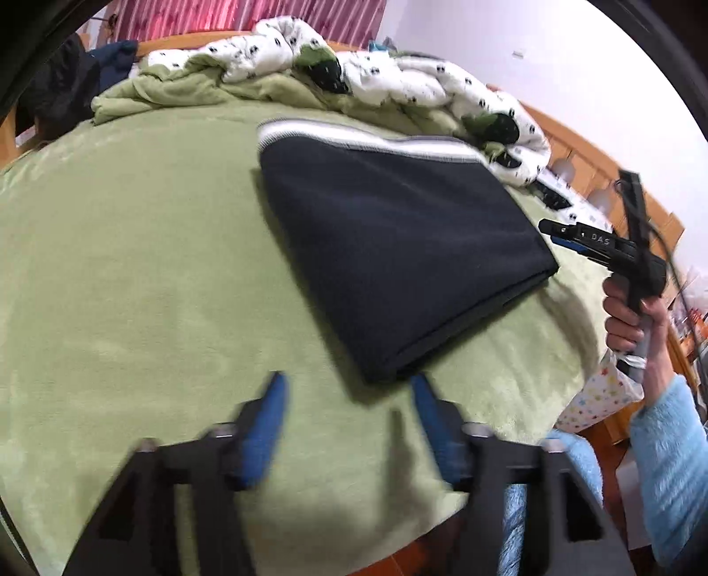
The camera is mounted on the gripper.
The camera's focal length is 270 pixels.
The spot at pixel <532, 333> vs the spot at pixel <150, 255>: how much deeper into the scene is the first?
Approx. 0.074 metres.
The black pants near <398, 248> vs the spot at pixel <408, 330>: how much deeper into the scene is the first?
Approx. 0.031 metres.
The spot at pixel <561, 227> vs the spot at pixel <344, 336>: how much deeper into the scene is the first?
Approx. 0.078 metres.
If I drew a straight line from the spot at pixel <408, 330> to the black pants near <398, 248>, how long would it be?
Approx. 0.062 metres.
What's the z-distance of the spot at pixel <340, 289> from the camera?
Approx. 0.168 metres.
